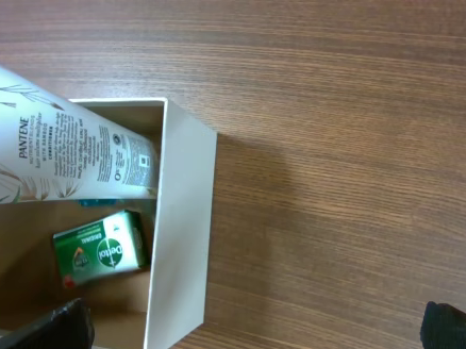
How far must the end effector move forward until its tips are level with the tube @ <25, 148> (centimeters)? 9.8 cm forward.
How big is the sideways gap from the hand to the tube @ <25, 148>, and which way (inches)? Approximately 4.9 in to the left.
